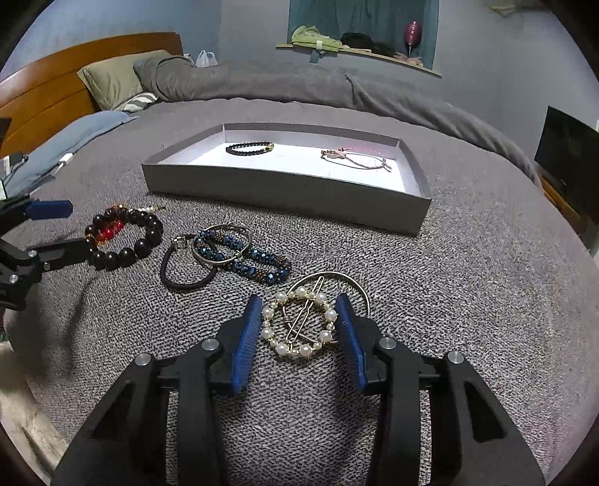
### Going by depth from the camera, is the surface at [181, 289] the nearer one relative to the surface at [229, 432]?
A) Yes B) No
B

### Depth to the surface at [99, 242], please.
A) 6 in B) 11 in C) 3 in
A

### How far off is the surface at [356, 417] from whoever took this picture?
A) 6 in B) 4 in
B

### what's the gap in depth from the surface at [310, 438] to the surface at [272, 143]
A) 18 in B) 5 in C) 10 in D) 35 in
C

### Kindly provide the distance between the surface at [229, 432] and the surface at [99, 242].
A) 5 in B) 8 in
B

